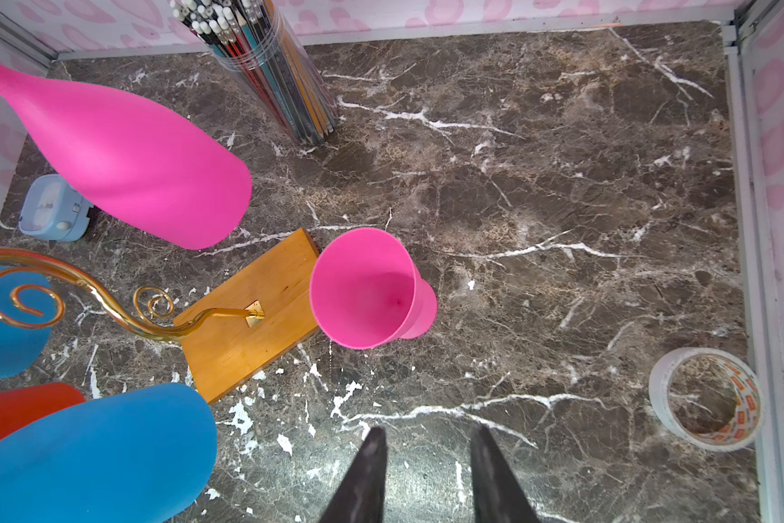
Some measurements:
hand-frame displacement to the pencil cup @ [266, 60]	0.16 m to the left; 0.13 m up; 0.32 m forward
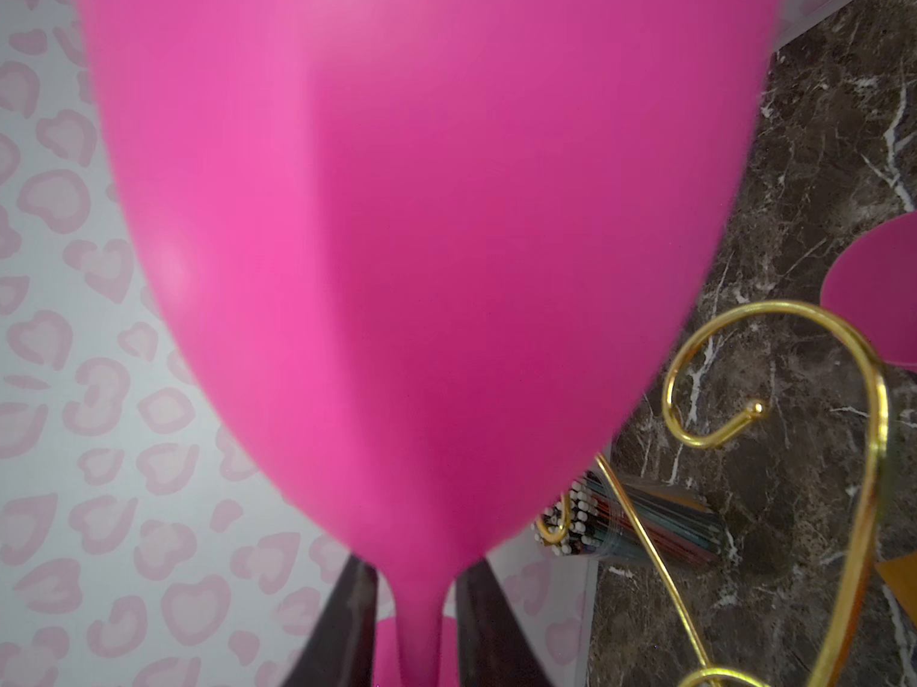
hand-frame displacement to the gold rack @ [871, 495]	0.11 m to the right; 0.01 m up; 0.01 m forward
